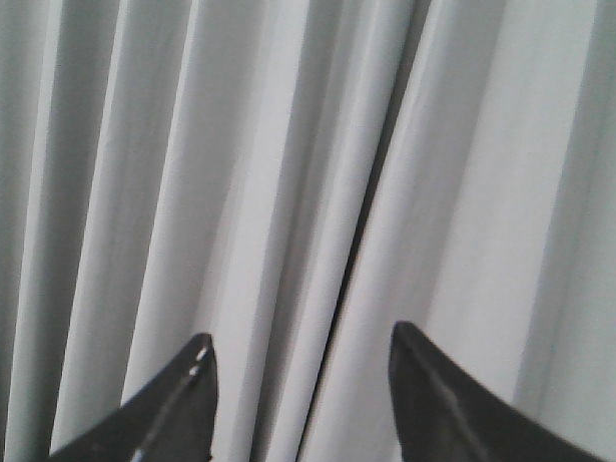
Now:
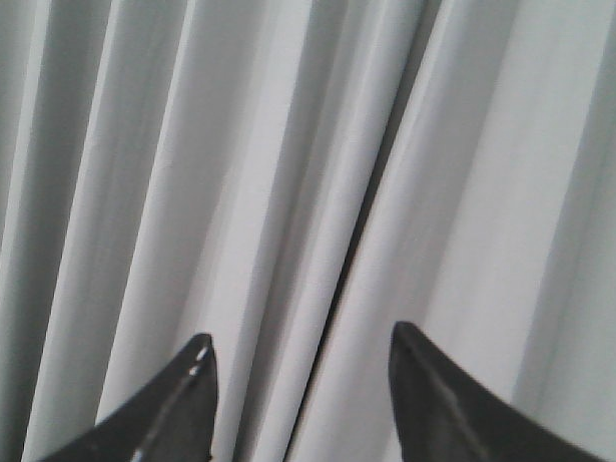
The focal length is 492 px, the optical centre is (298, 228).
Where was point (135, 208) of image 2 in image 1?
[150, 205]
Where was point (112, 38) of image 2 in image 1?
[121, 39]
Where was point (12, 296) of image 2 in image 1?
[34, 294]
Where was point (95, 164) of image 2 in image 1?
[110, 163]
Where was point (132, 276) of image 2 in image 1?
[149, 269]
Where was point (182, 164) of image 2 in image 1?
[193, 159]
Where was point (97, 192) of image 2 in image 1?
[112, 190]
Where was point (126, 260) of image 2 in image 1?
[143, 255]
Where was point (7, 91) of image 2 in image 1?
[23, 96]
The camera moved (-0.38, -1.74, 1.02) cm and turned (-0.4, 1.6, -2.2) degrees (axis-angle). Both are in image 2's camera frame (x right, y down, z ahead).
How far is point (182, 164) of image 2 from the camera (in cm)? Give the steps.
Same point in image 1: (193, 159)
Lens distortion: small
Corrected for the turn = (193, 159) rotated by (0.4, -1.6, 2.2) degrees = (181, 151)
Shift in y = 151 - 164 = -13 px
Pixels from centre = 151 - 228 = -77 px
Depth = (focal length × move down - pixels from centre × move ahead) / shift = (492 × (-1.74) - (-77) × 1.02) / (-13) = (-856.08 - (-78.54)) / (-13) = -777.54 / (-13) = 59.8 cm
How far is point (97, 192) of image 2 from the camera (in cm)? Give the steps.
Same point in image 1: (112, 190)
Lens distortion: small
Corrected for the turn = (112, 190) rotated by (0.4, -1.6, 2.2) degrees = (98, 179)
Shift in y = 179 - 192 = -13 px
Pixels from centre = 179 - 228 = -49 px
Depth = (focal length × move down - pixels from centre × move ahead) / shift = (492 × (-1.74) - (-49) × 1.02) / (-13) = (-856.08 - (-49.98)) / (-13) = -806.1 / (-13) = 62.0 cm
